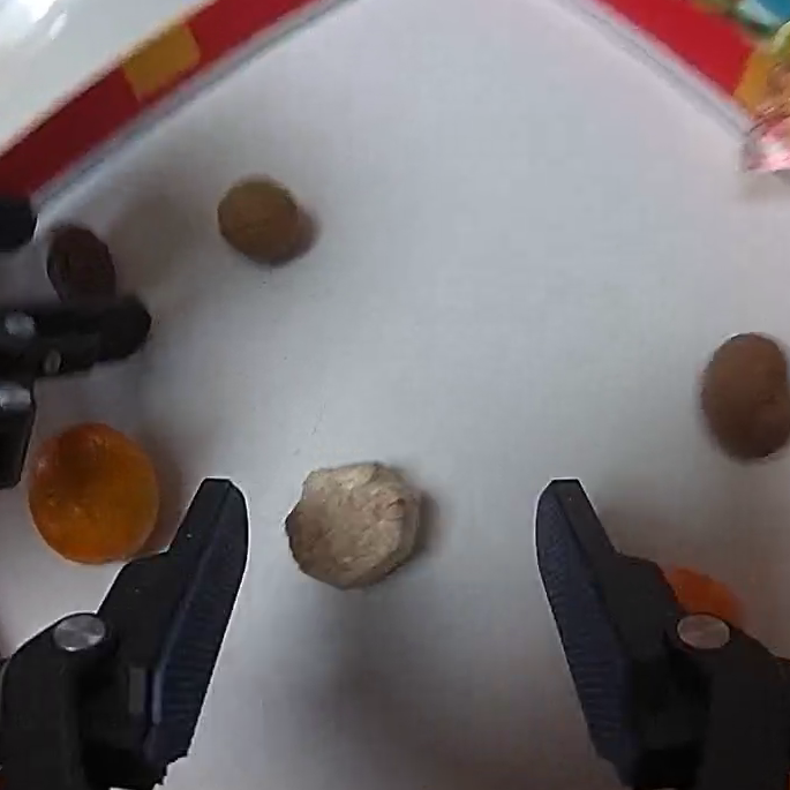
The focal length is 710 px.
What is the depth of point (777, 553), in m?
0.136
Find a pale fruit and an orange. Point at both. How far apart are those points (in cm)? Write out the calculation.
Pale fruit: at (354, 538), depth ≈ 13.5 cm
Orange: at (92, 491), depth ≈ 14.2 cm
Offset across the image ≈ 5.8 cm
Depth offset = 14.2 − 13.5 = 0.7 cm
Straight-line distance = √(offset across the image² + depth offset²) = √(5.8² + 0.7²) = 5.8 cm
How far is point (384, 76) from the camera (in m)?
0.214
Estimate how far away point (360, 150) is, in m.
0.202
